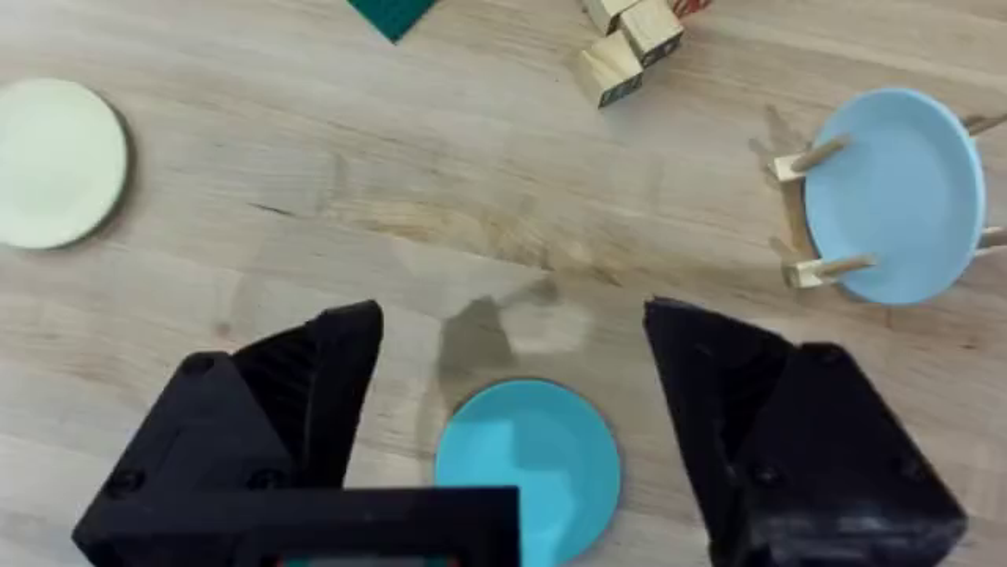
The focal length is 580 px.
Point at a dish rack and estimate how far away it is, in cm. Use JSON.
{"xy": [811, 158], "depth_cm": 33.9}
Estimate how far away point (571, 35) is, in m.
0.387
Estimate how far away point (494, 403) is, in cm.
36.2
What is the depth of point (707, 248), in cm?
37.2
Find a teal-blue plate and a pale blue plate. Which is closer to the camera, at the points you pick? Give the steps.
Teal-blue plate: at (527, 457), depth ~ 36.0 cm
Pale blue plate: at (889, 192), depth ~ 30.3 cm
Comparison: 30.3 < 36.0
Closer to the camera: pale blue plate
